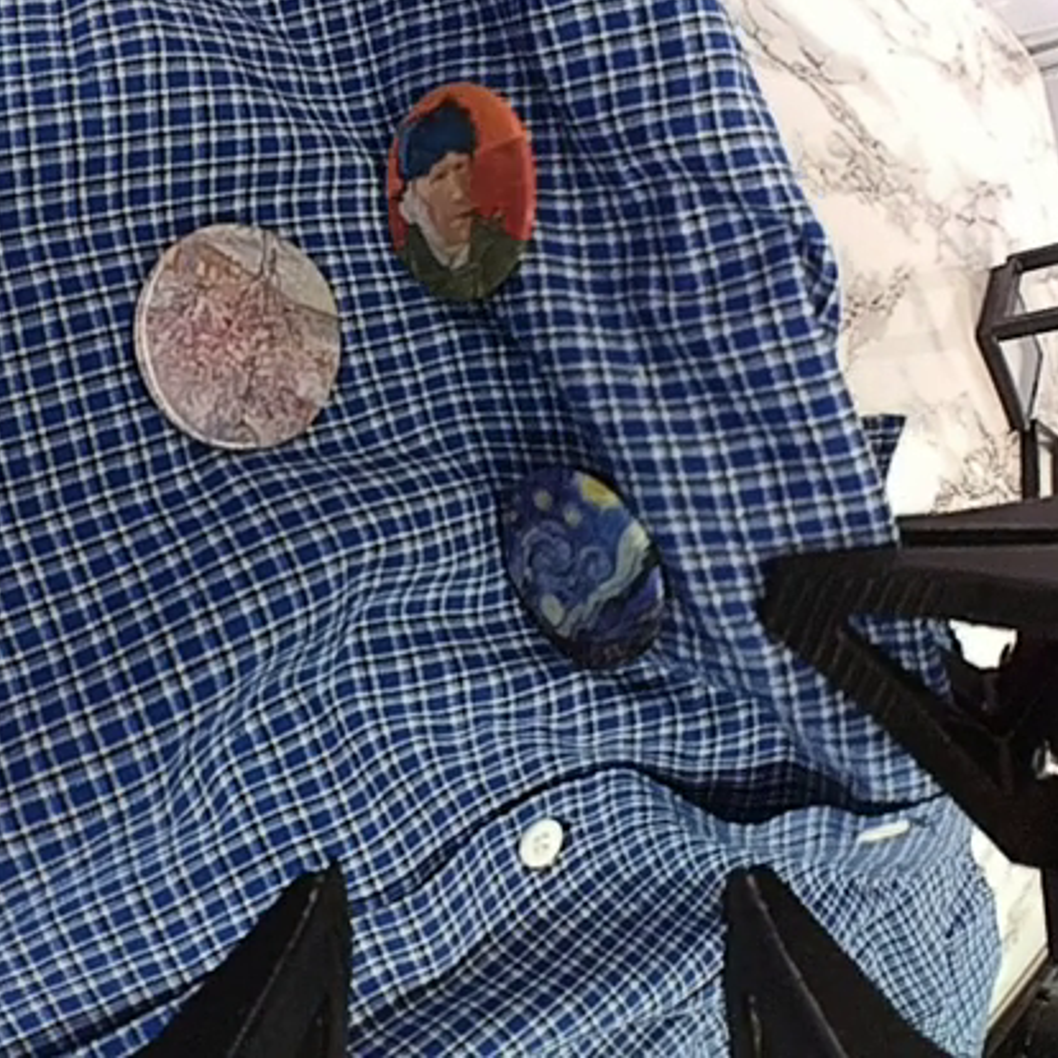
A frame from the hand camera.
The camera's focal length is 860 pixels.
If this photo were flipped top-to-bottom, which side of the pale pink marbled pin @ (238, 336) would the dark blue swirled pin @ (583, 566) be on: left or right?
right
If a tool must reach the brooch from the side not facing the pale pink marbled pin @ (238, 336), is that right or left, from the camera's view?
right
